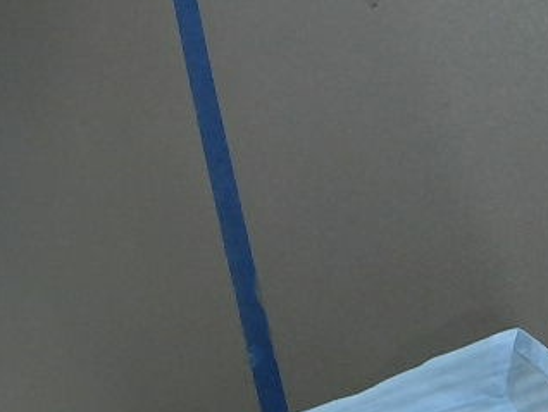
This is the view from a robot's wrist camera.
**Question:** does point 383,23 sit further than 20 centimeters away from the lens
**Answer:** yes

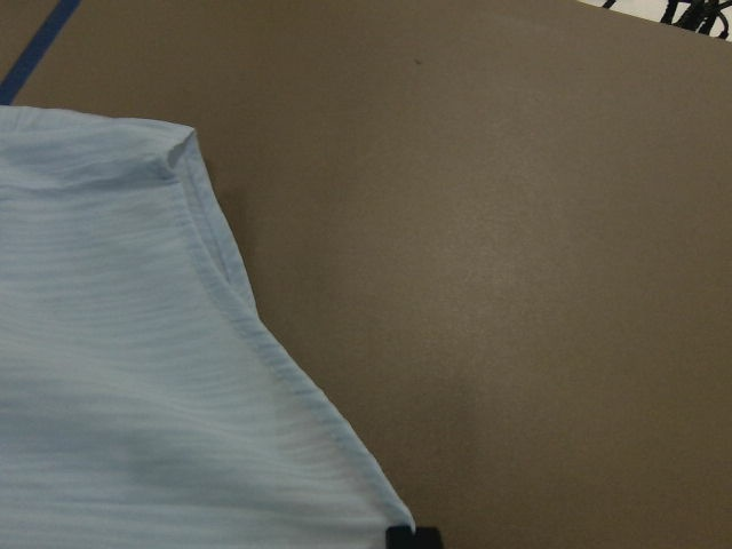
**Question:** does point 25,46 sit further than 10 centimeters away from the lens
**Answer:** yes

